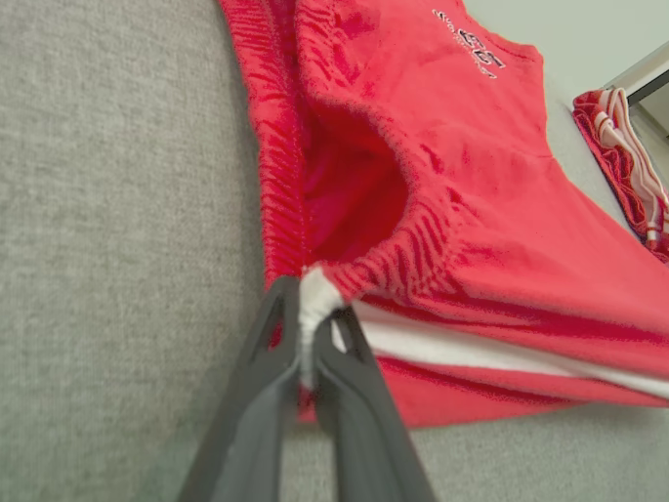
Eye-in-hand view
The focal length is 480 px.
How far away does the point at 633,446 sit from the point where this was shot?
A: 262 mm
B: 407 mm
A: 262 mm
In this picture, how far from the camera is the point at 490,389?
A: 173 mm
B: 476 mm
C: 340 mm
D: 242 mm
A: 173 mm
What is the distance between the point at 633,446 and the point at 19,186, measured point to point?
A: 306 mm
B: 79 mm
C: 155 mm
A: 306 mm
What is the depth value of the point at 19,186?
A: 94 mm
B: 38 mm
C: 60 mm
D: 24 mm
A: 94 mm
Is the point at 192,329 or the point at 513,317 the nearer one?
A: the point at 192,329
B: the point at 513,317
A: the point at 192,329
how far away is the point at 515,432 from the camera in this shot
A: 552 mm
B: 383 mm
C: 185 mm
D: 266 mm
C: 185 mm
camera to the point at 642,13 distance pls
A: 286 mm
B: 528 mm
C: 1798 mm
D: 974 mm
D: 974 mm
